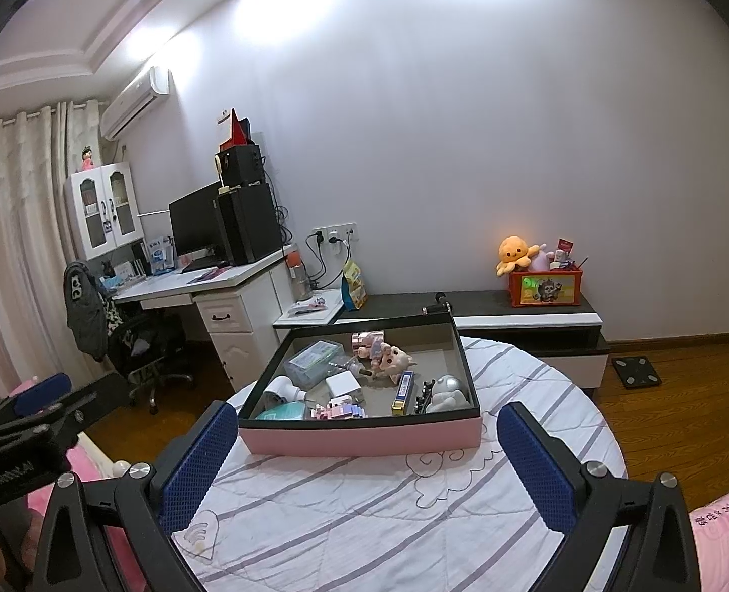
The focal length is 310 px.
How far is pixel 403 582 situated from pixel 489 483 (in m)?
0.129

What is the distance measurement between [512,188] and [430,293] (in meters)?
0.664

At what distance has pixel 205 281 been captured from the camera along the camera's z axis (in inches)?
51.17

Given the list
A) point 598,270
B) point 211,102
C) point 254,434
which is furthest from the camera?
point 211,102

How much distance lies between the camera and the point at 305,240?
165.4 centimetres

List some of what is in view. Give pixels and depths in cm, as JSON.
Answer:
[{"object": "striped white cover", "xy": [372, 524], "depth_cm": 23.1}]

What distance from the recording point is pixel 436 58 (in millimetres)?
1108

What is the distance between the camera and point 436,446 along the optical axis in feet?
0.980

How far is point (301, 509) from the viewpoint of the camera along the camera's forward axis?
25.6 cm

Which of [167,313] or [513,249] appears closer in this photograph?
[513,249]

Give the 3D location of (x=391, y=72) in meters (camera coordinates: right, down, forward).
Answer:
(0.126, -1.073, 1.194)

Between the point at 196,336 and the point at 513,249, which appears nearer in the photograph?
the point at 513,249

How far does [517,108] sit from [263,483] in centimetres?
156.6

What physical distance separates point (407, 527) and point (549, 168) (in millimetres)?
1477

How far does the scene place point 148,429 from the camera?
1.409 m

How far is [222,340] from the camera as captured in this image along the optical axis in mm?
1381

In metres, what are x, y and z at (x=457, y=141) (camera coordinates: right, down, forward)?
(0.422, -0.713, 1.249)

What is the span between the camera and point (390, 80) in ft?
3.980
